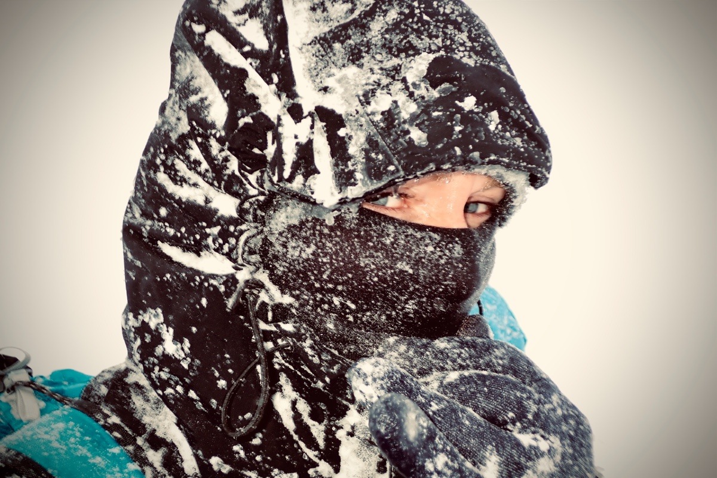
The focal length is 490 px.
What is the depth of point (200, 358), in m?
0.341
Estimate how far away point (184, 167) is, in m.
0.337
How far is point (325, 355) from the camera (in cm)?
32.3
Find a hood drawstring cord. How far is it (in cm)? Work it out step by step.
Position in the image: (257, 360)
Endpoints: (241, 437), (260, 283)
Apparent span = sqrt((260 - 241)^2 + (437 - 283)^2) = 155 px
Actual span: about 10.2 cm
Distance = focal length * actual span / apparent span = 490 * 10.2 / 155 = 32.2 cm
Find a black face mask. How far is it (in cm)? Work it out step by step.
Position in the image: (373, 275)
Endpoints: (264, 266), (485, 281)
Apparent span = sqrt((485 - 264)^2 + (281 - 266)^2) = 222 px
Actual span: about 14.2 cm
Distance = focal length * actual span / apparent span = 490 * 14.2 / 222 = 31.3 cm
